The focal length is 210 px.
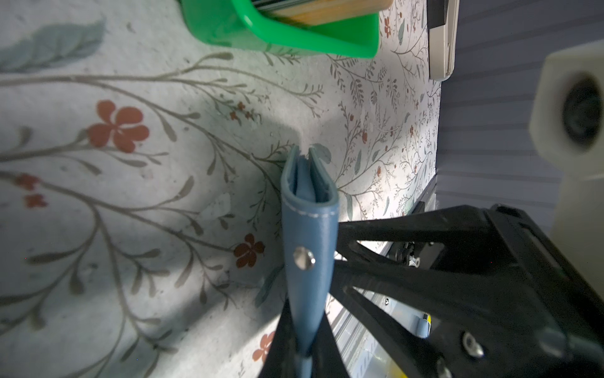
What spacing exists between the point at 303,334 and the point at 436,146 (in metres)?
0.611

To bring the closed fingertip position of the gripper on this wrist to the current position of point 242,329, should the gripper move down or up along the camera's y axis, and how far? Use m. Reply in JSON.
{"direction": "down", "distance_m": 0.021}

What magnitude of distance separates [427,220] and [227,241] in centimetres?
10.5

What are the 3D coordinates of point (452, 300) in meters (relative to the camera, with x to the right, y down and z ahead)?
(0.055, 0.038, 0.078)

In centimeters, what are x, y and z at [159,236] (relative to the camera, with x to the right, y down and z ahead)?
(-5.4, 1.7, 8.0)

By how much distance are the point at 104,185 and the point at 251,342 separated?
4.17 inches

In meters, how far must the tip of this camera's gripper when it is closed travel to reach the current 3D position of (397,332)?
0.051

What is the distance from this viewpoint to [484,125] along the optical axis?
0.517 metres

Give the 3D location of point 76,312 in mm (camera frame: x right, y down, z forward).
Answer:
(-69, 35, 65)

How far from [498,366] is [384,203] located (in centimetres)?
21.3

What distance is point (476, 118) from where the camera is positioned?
0.521m

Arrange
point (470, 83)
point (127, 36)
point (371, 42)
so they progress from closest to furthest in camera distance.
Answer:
point (127, 36), point (371, 42), point (470, 83)

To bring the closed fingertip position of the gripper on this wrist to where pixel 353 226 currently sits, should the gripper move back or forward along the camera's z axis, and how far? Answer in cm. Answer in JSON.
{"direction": "forward", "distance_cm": 2.8}

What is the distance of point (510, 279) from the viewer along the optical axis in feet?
0.284

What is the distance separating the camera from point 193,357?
96 millimetres

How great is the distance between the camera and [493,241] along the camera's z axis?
102 millimetres

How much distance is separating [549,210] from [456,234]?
2.069 ft

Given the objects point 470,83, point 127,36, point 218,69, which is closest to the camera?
point 127,36

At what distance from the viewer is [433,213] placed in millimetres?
117

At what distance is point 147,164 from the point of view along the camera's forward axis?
0.075m

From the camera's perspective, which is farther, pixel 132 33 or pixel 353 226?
pixel 353 226

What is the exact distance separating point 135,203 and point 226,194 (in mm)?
35

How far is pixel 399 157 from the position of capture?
1.005ft

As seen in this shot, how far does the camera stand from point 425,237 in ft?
0.367

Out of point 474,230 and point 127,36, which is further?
point 474,230

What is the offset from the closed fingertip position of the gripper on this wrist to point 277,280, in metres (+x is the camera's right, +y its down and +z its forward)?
(-0.015, 0.003, 0.040)

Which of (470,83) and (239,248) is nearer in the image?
(239,248)
